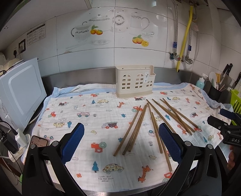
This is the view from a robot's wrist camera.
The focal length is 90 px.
**How far do you reckon pixel (175,98) is from the cream plastic utensil holder located at (134,81)? Roughly is fine. Answer in a sentence.**
My estimate is 25 cm.

**Determine whether the cream plastic utensil holder located at (134,81) is positioned farther from the camera than pixel (94,118). Yes or no?**
yes

**Taking depth into account, what's the distance between pixel (108,53) and pixel (94,118)? Roughly is fine. Tell me briefly.**
Roughly 34 cm in a straight line.

